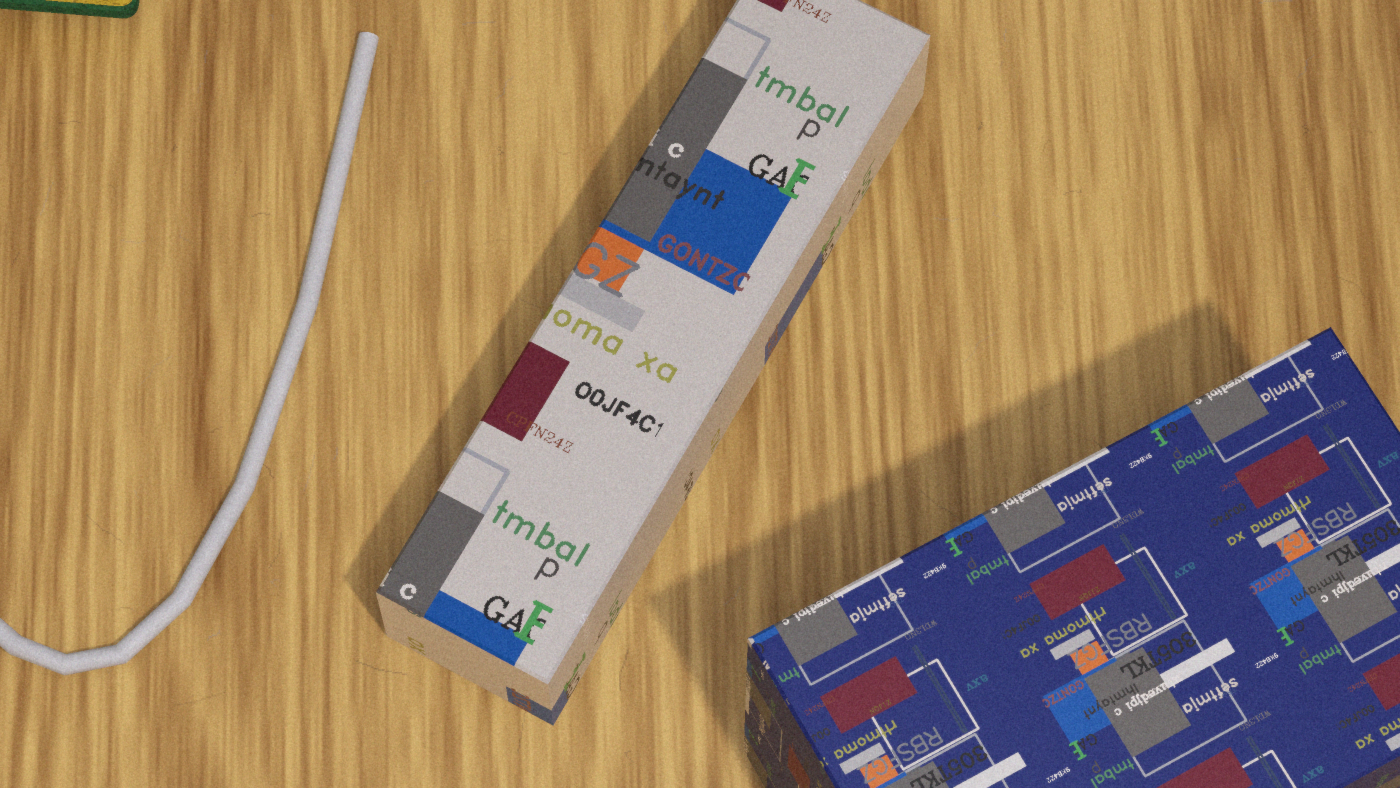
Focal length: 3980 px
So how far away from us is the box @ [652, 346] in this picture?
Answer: roughly 92.4 centimeters
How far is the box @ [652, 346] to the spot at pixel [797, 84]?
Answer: roughly 7.5 centimeters
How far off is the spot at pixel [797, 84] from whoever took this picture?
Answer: roughly 94.8 centimeters
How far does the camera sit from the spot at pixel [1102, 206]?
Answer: roughly 97.6 centimeters
